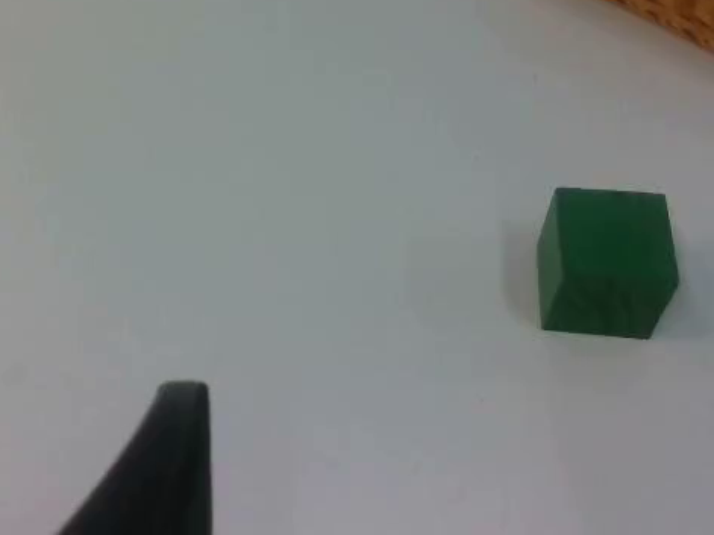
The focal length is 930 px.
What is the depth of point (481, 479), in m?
0.400
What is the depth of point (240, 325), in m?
0.457
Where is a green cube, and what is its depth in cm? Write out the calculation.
Pixel: (605, 261)
Edge pixels: (604, 335), (611, 190)
Span in the image = sqrt((611 - 604)^2 + (335 - 190)^2) = 145 px
Physical span: about 6.8 cm
Distance from the camera = focal length * physical span / span in the image = 930 * 6.8 / 145 = 43.6 cm
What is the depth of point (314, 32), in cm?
59.1
